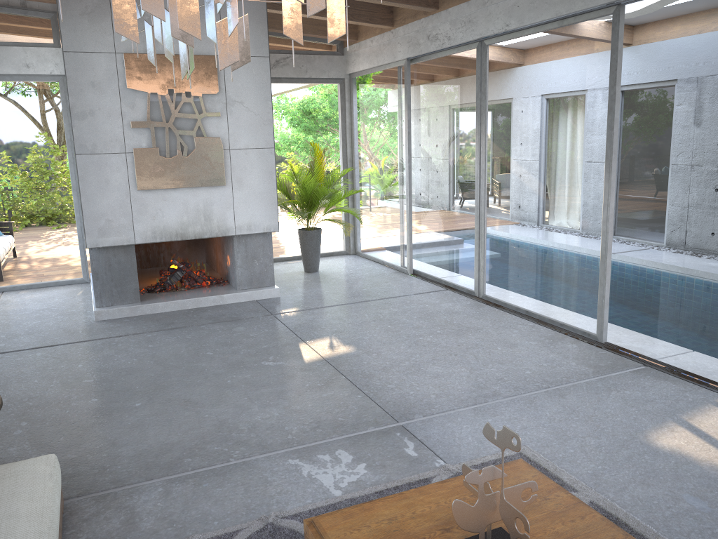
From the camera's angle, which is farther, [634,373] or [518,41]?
[518,41]

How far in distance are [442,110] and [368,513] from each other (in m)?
5.67

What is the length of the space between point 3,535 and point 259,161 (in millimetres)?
5017

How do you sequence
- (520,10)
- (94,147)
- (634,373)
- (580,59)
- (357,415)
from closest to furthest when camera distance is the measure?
(357,415) → (634,373) → (580,59) → (520,10) → (94,147)

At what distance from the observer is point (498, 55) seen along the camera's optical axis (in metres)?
6.21

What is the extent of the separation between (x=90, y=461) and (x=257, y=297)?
3.68 meters

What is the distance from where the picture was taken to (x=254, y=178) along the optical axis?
22.7 feet

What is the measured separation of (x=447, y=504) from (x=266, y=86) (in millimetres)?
5396

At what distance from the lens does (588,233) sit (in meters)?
5.35

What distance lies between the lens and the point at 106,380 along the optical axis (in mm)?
4832

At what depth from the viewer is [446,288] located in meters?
7.44

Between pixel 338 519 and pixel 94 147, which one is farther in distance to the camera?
pixel 94 147

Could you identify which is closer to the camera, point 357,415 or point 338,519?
point 338,519

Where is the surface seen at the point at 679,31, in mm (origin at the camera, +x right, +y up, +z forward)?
(4653, 3453, 9018)

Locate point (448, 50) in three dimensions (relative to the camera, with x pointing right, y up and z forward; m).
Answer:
(1.01, 2.46, 6.99)

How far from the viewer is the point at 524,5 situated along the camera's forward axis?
5571 mm

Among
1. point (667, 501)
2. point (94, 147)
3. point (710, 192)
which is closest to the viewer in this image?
point (667, 501)

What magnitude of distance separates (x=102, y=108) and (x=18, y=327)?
7.82ft

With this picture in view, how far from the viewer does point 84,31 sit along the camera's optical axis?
236 inches

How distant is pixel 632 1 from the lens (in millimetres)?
4679

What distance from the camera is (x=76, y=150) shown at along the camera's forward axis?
242 inches

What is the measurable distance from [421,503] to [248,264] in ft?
16.6

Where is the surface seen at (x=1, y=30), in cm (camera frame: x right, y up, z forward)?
(-432, 288, 751)
